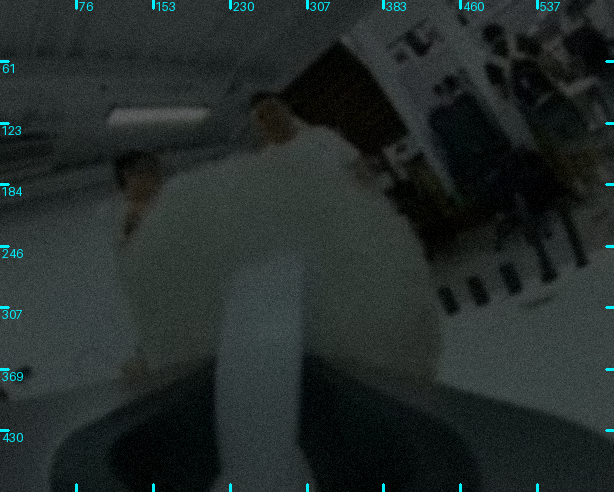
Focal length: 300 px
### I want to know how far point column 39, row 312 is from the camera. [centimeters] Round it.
223 cm

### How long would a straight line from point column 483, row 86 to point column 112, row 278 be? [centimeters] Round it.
419 cm

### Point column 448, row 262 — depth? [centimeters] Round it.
277 cm

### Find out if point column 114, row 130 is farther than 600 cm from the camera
No

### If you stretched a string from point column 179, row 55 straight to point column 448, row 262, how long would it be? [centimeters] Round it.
310 cm

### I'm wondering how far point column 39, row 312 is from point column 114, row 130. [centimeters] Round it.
197 cm

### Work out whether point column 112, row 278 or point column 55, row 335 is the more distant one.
Point column 112, row 278

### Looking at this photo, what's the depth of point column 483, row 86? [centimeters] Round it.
255 cm

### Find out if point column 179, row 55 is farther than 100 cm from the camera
Yes

